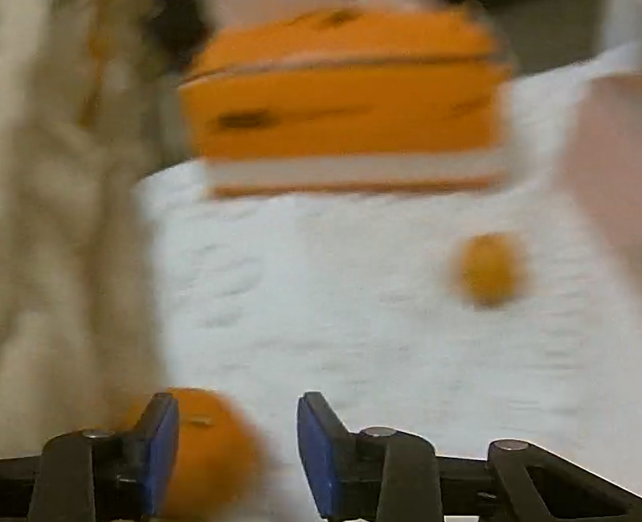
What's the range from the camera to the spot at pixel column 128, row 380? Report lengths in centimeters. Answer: 22.1 cm
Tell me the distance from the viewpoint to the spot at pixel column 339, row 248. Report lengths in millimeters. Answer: 284 mm
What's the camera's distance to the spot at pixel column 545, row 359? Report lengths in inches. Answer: 9.3 in
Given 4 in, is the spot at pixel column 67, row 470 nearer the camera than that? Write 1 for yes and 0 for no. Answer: 1
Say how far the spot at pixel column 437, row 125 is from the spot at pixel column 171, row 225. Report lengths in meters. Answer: 0.144 m
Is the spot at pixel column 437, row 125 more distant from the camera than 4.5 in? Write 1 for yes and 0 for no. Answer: 1
